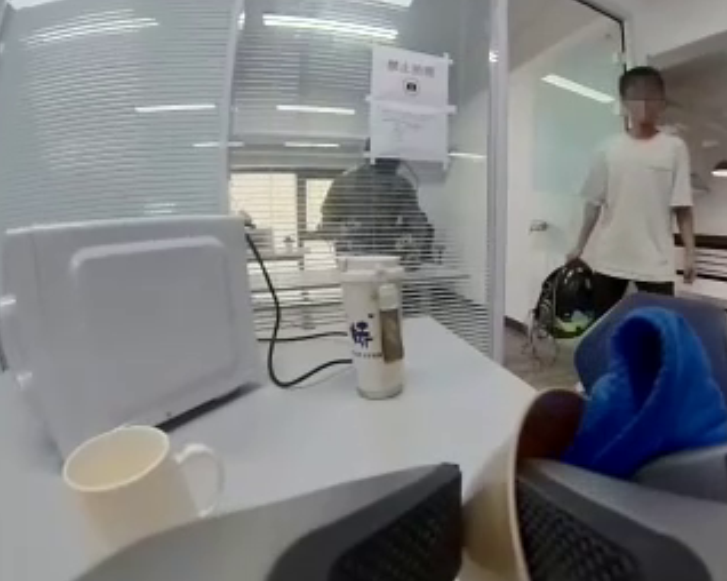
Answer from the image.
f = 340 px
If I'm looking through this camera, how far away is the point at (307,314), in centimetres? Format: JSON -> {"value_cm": 134.9}
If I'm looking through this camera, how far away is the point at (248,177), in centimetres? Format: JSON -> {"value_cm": 122.8}
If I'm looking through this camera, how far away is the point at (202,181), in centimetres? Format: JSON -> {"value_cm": 119.5}
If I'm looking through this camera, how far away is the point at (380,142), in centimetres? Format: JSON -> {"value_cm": 126.7}
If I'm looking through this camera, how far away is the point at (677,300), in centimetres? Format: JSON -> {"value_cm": 60.5}
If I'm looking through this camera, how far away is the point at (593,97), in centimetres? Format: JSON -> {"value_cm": 151.6}
